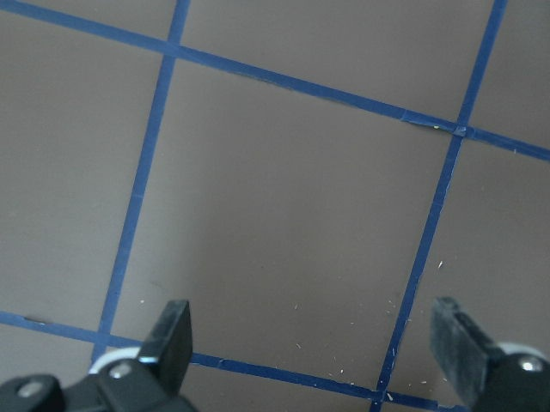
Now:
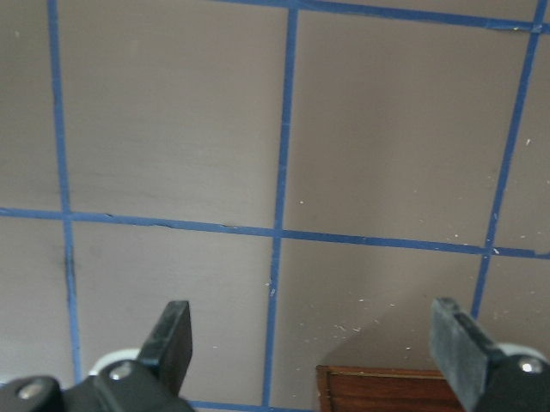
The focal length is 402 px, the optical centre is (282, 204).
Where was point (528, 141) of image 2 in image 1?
[441, 263]
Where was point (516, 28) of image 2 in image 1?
[436, 127]
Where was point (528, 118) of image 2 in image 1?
[444, 235]
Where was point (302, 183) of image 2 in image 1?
[150, 276]
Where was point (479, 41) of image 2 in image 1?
[393, 134]
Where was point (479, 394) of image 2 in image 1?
on the gripper
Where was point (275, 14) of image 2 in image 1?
[145, 57]
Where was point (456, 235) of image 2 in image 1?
[346, 372]
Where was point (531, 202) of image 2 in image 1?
hidden
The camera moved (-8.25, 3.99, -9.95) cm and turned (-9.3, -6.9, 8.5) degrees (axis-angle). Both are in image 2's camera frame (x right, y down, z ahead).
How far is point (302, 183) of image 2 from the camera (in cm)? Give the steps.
Match in image 1: (150, 276)
Lens distortion: small
Corrected for the turn = (150, 276) rotated by (9.3, 6.9, -8.5) degrees = (210, 223)
Parallax in x = 210 − 302 = -92 px
Pixels from centre = 210 − 282 = -72 px
Depth = (focal length × move right − pixels from centre × move ahead) ÷ parallax = (402 × (-8.25) − (-72) × (-9.95)) ÷ (-92) = (-3316.5 − 716.4) ÷ (-92) = -4032.9 ÷ (-92) = 43.8 cm
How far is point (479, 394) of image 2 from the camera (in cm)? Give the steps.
Match in image 1: it moves with the camera, so can't triangulate
Estimated depth ≈ 7.9 cm
